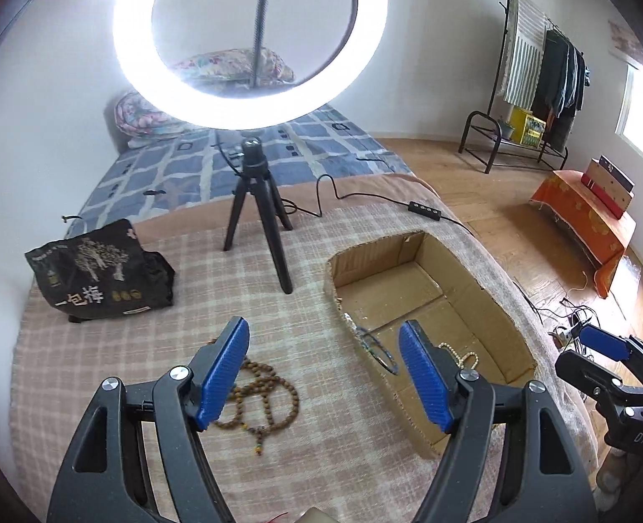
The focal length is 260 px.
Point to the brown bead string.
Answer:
(264,399)

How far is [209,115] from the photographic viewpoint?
19.7 centimetres

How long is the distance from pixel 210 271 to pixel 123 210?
1.243 feet

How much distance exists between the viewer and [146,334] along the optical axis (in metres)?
0.284

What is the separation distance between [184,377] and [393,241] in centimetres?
31.5

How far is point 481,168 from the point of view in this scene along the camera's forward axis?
149.1 cm

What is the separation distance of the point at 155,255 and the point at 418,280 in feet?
1.220

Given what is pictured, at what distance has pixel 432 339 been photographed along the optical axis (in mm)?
296

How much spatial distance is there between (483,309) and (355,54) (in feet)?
1.104

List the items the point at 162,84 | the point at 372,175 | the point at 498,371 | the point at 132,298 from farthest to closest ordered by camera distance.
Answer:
1. the point at 372,175
2. the point at 132,298
3. the point at 498,371
4. the point at 162,84

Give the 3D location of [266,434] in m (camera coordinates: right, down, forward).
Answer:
(-0.057, 0.181, 0.220)

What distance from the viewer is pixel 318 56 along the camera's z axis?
0.651 feet

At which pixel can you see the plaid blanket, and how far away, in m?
(312, 472), 0.194 m

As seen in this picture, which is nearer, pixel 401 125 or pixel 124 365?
pixel 124 365

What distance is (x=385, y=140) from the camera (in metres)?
1.621

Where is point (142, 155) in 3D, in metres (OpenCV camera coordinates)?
(-0.671, -0.392, 0.732)

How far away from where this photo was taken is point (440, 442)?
0.205 m

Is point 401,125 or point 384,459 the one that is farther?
point 401,125

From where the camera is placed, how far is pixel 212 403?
0.068m
